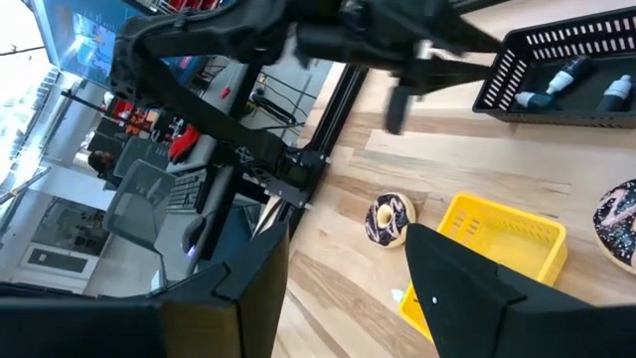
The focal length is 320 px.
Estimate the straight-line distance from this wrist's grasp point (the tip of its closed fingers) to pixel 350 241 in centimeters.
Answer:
45.7

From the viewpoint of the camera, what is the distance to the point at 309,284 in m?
0.594

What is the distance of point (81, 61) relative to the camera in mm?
1025

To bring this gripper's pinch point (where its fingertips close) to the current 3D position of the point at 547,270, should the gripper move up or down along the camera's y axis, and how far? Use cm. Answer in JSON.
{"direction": "down", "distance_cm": 5.8}

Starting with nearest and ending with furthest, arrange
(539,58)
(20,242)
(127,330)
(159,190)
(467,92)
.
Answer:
(127,330)
(539,58)
(467,92)
(159,190)
(20,242)

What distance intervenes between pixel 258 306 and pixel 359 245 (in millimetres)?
476

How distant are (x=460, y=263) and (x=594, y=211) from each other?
0.326 m

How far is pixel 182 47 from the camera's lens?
0.400m

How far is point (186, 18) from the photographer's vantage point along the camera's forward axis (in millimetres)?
385

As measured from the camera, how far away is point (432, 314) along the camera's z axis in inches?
3.40

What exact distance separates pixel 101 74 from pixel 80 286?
164.65 inches

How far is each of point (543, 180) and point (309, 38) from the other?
0.972 ft

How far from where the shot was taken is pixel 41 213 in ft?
12.491

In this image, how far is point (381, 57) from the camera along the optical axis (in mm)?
318

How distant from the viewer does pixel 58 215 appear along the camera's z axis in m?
3.893

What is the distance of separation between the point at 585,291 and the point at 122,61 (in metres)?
0.580

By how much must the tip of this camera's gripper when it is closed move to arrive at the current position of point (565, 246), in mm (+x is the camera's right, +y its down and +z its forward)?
(211, 40, 177)

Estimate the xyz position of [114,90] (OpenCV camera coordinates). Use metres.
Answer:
(-0.299, -0.131, 0.470)

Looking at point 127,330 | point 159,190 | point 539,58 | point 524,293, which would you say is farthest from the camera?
point 159,190

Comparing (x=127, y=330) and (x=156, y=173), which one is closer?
(x=127, y=330)

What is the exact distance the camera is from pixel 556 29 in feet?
1.178

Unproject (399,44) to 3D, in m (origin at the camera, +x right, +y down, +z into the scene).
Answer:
(0.077, -0.128, 0.303)

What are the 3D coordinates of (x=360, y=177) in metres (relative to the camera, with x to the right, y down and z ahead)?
(0.078, -0.005, 0.602)

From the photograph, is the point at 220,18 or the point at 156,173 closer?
the point at 220,18

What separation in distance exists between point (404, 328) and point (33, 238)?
489.7cm

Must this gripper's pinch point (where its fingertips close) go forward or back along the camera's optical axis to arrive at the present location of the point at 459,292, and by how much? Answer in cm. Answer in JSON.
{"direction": "back", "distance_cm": 3.6}
